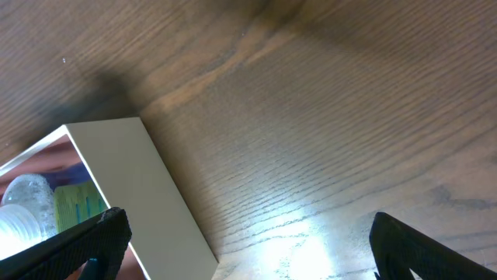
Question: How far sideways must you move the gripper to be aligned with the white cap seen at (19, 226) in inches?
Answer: 6 to the left

